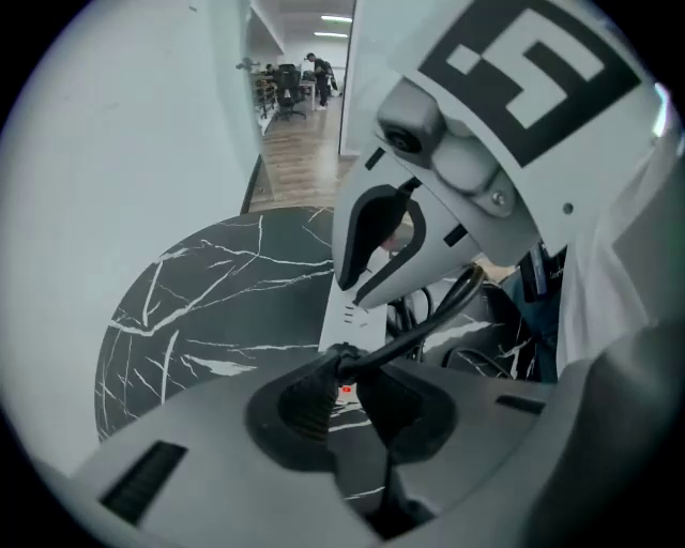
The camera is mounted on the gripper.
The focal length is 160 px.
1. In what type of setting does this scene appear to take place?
An indoor, office-like workspace
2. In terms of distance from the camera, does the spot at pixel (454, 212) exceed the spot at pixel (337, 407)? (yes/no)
No.
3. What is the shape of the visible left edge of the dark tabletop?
Curved and rounded
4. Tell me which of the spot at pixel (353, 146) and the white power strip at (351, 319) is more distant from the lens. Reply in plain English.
Out of the spot at pixel (353, 146) and the white power strip at (351, 319), the one further from the camera is the spot at pixel (353, 146).
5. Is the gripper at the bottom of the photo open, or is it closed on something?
Closed on a black cable
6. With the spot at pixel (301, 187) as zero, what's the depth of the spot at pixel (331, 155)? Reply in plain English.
The front-to-back separation from the spot at pixel (301, 187) back to the spot at pixel (331, 155) is 34.0 centimeters.
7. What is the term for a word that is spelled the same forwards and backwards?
A palindrome
